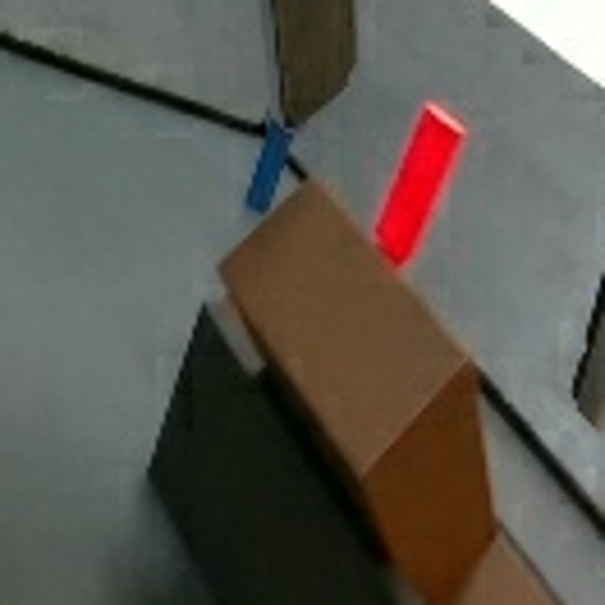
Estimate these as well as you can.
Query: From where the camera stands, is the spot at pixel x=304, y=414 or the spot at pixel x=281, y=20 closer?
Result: spot at pixel x=281, y=20
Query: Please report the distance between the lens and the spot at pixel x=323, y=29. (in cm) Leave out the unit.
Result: 15.5
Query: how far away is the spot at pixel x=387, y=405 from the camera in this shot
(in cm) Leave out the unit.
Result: 14.7
